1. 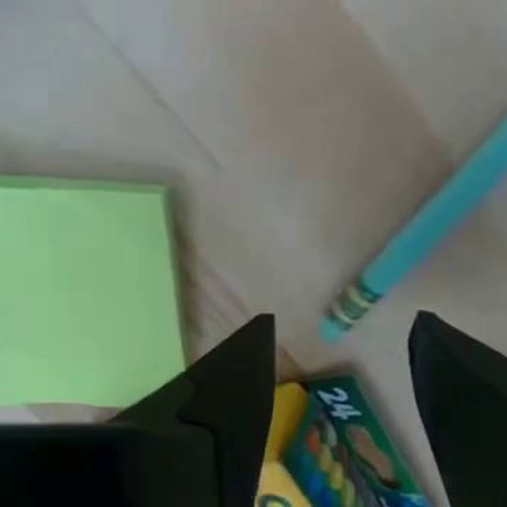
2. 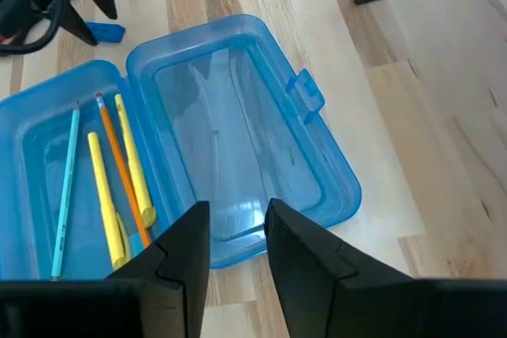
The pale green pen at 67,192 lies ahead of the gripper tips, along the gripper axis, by 16.6 cm.
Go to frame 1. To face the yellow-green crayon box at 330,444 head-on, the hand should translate 0.2 cm left and 4.2 cm down.
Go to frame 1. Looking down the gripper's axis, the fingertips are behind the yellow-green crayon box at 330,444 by 0.9 cm.
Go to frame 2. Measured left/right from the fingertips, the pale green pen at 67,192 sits 13.7 cm left.
